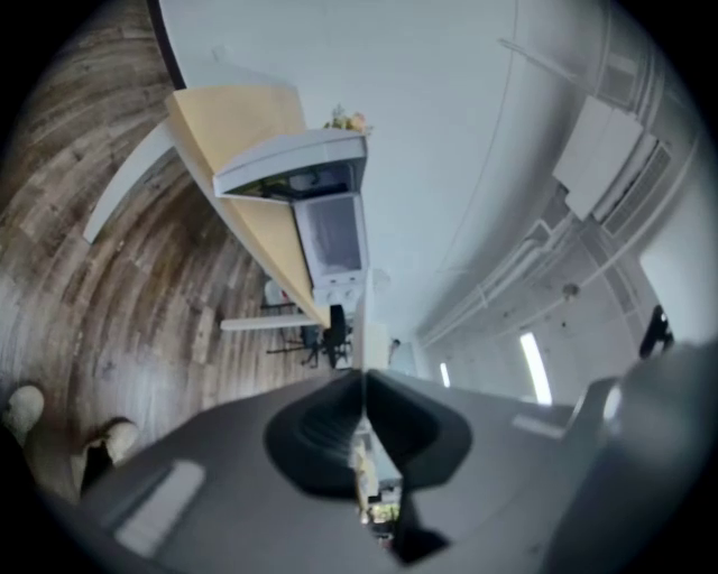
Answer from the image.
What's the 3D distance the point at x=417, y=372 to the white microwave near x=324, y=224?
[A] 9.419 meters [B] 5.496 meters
B
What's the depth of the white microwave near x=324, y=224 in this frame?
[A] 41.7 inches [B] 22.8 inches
B
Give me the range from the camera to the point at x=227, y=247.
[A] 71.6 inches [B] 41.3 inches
B
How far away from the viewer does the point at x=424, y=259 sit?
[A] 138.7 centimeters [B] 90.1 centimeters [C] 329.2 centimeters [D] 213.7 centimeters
D
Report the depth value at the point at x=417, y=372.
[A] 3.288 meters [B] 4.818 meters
B
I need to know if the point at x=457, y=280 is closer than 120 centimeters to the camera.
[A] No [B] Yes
A
